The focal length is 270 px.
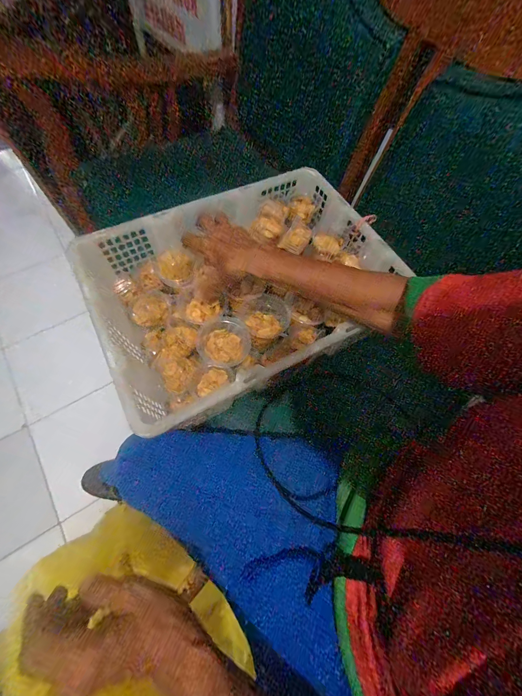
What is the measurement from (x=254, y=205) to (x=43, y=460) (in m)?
0.950

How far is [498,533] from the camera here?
298mm

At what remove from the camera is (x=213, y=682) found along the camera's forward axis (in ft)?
0.765

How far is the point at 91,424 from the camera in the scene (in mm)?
949

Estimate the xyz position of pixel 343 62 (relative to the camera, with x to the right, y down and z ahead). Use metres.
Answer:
(0.104, -0.360, 0.344)

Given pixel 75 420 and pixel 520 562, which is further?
pixel 75 420

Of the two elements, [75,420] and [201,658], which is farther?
[75,420]

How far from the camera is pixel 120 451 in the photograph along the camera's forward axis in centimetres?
39.0

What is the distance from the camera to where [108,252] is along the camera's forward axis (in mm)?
477

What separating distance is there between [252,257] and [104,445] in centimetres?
85.5

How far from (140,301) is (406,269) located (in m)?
0.464

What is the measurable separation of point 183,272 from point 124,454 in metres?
0.310

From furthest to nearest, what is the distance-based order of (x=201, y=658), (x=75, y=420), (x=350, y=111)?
(x=75, y=420), (x=350, y=111), (x=201, y=658)

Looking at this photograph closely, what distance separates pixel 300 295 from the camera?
51.0 cm

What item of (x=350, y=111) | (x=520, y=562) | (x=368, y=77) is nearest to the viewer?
(x=520, y=562)

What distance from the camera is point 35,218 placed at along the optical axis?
1.211 m

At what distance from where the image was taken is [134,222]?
18.31 inches

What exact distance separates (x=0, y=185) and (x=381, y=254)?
1.485m

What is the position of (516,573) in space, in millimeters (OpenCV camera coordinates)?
(258, 227, 275)

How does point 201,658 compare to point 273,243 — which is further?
point 273,243

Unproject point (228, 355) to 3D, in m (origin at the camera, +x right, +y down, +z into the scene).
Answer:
(-0.055, 0.013, 0.463)

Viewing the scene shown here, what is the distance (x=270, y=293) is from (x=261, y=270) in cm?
4.6

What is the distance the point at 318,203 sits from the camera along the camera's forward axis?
55.3cm
